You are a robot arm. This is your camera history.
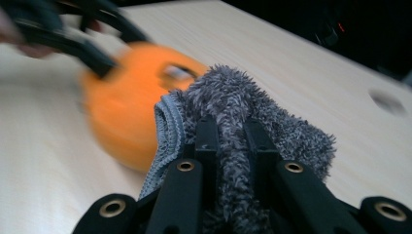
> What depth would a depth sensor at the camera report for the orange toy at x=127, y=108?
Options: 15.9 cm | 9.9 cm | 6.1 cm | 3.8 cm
15.9 cm
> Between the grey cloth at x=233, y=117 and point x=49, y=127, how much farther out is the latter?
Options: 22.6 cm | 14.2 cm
14.2 cm
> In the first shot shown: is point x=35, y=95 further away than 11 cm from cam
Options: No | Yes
Yes
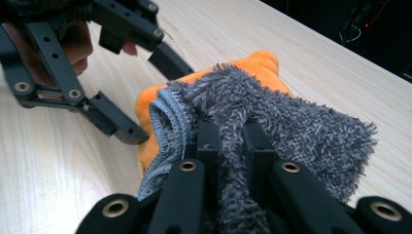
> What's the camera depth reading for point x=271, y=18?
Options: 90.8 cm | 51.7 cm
51.7 cm
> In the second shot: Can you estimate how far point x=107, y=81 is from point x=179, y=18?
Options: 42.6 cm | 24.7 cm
24.7 cm
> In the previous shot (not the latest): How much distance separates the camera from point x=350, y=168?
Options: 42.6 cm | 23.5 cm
23.5 cm
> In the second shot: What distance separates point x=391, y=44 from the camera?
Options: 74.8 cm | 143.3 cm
143.3 cm
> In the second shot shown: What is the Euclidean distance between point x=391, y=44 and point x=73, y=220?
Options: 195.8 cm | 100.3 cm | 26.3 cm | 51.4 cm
195.8 cm
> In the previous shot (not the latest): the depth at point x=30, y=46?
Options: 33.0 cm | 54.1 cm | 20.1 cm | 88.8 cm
20.1 cm
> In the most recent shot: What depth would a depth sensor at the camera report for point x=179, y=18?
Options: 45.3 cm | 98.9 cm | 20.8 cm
45.3 cm
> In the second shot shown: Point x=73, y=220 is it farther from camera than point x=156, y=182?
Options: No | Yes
Yes
